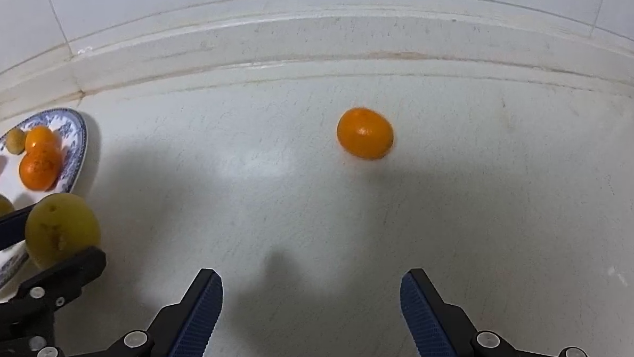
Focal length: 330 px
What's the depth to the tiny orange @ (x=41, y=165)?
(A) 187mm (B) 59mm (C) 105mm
(A)
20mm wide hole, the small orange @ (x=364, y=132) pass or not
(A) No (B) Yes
(A)
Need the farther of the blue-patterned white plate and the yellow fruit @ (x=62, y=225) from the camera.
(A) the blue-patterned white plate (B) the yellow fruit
(A)
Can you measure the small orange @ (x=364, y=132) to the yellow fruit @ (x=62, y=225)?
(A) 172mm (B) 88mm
(A)
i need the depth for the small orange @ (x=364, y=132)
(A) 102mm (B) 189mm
(B)
